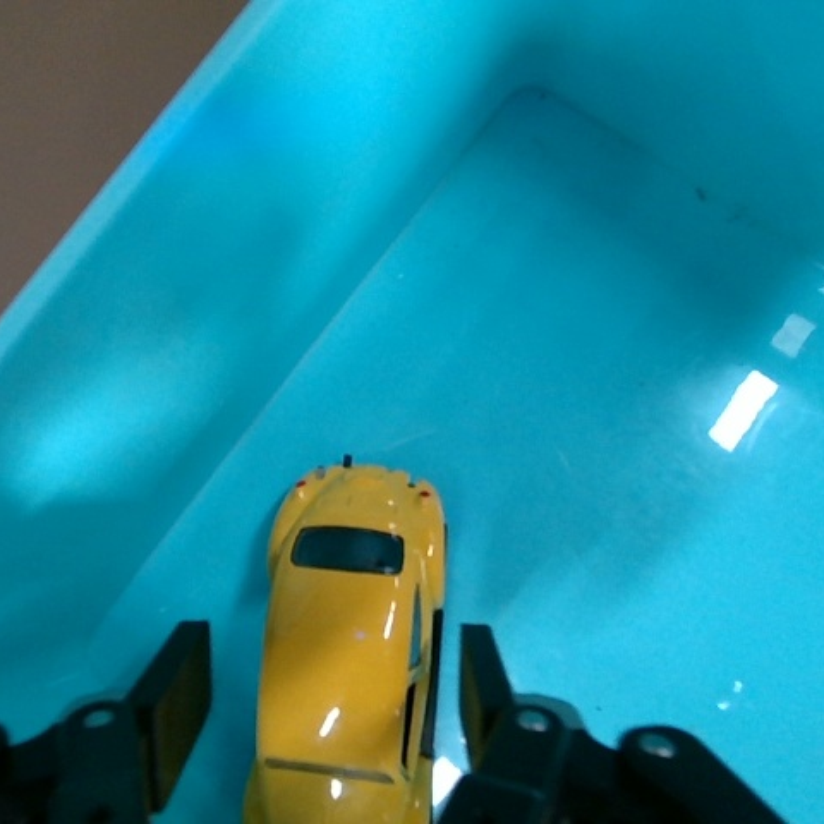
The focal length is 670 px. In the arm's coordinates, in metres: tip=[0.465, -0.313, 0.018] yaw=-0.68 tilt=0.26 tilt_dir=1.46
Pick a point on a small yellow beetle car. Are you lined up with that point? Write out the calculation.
Small yellow beetle car: pixel (347, 653)
Where the gripper would land: (338, 656)
Offset right in the picture ≈ 0.006 m
Offset up in the picture ≈ 0.005 m
Picture right, in the arm's axes = (cos(yaw), sin(yaw)) = (cos(-0.68), sin(-0.68)) = (0.778, -0.629)
Picture up, in the arm's axes = (-sin(yaw), cos(yaw)) = (0.629, 0.778)
Move = offset right × picture right + offset up × picture up = 0.006 × (0.778, -0.629) + 0.005 × (0.629, 0.778) = (0.008, 0.000) m
Goal = tip + move = (0.465, -0.313) + (0.008, 0.000) = (0.473, -0.313) m
Distance to move = √(0.008² + 0.000²) = 0.008 m
Lined up (within 0.02 m)? 0.008 < 0.02, so yes
